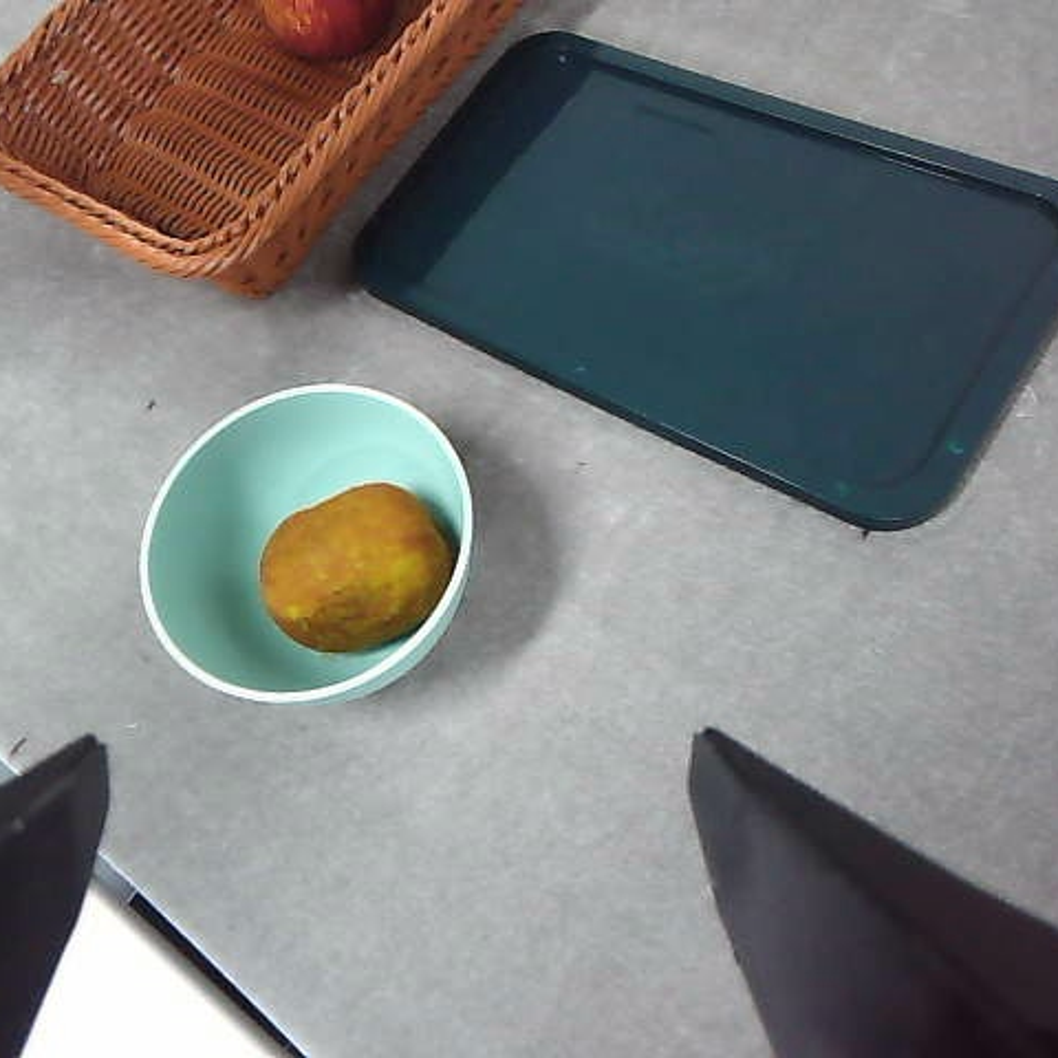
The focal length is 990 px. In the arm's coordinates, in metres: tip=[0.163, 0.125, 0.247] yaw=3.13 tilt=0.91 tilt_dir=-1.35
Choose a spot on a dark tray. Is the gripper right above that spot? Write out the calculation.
Dark tray: at (814, 296)
Going straight down, the gripper lands at: (594, 955)
Error right in the picture ≈ 0.105 m
Error up in the picture ≈ 0.235 m
Picture right, in the arm's axes = (cos(yaw), sin(yaw)) = (cos(3.13), sin(3.13)) = (-1.000, 0.012)
Picture up, in the arm's axes = (-sin(yaw), cos(yaw)) = (-0.012, -1.000)
Move = error right * picture right + error up * picture up = 0.105 * (-1.000, 0.012) + 0.235 * (-0.012, -1.000) = (-0.108, -0.234) m
New position = tip + move = (0.163, 0.125) + (-0.108, -0.234) = (0.055, -0.109) m
Distance to move = sqrt((-0.108)^2 + (-0.234)^2) = 0.258 m
Lined up (within 0.02 m)? 0.258 >= 0.02, so no
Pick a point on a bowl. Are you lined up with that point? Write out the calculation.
Bowl: at (309, 441)
Going straight down, the gripper lands at: (594, 955)
Error right in the picture ≈ -0.090 m
Error up in the picture ≈ 0.181 m
Picture right, in the arm's axes = (cos(yaw), sin(yaw)) = (cos(3.13), sin(3.13)) = (-1.000, 0.012)
Picture up, in the arm's axes = (-sin(yaw), cos(yaw)) = (-0.012, -1.000)
Move = error right * picture right + error up * picture up = -0.090 * (-1.000, 0.012) + 0.181 * (-0.012, -1.000) = (0.088, -0.182) m
New position = tip + move = (0.163, 0.125) + (0.088, -0.182) = (0.251, -0.057) m
Distance to move = sqrt(0.088^2 + (-0.182)^2) = 0.202 m
Lined up (within 0.02 m)? 0.202 >= 0.02, so no
